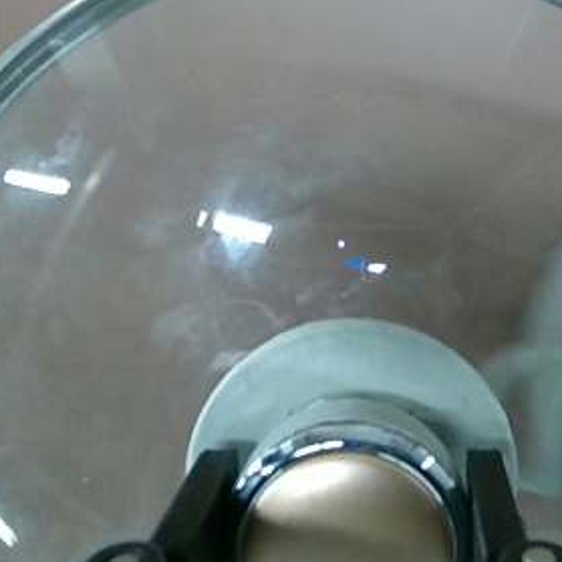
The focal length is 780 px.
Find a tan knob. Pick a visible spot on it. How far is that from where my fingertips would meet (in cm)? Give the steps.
Where the fingertips would meet: pixel (350, 491), depth ~ 16.4 cm
Tan knob: pixel (345, 534), depth ~ 13.2 cm
Ahead = object depth - fingertip depth = 13.2 - 16.4 = -3.2 cm
Right of the fingertips ~ 0.1 cm
Down from the fingertips ~ -0.5 cm
Total distance = sqrt(ahead**2 + right**2 + down**2) = sqrt((-3.2)**2 + 0.1**2 + (-0.5)**2) = 3.2 cm
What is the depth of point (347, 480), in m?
0.132
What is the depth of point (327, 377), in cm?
15.6
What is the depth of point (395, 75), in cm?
40.2
